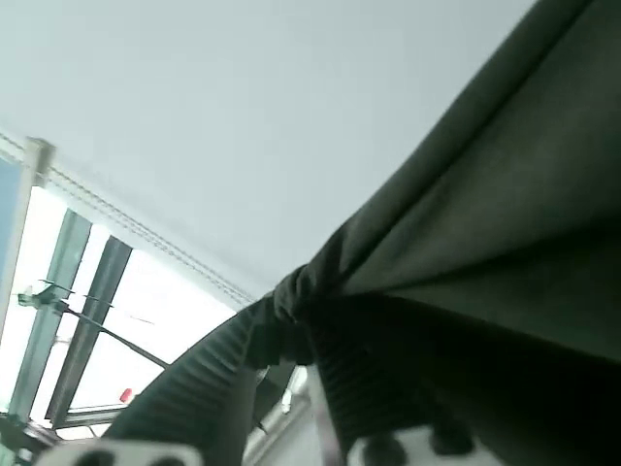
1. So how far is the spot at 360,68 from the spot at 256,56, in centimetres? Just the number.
12
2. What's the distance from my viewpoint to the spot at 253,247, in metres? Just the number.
0.60
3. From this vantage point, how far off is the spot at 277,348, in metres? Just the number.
0.12
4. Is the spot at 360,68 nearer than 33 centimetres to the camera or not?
No
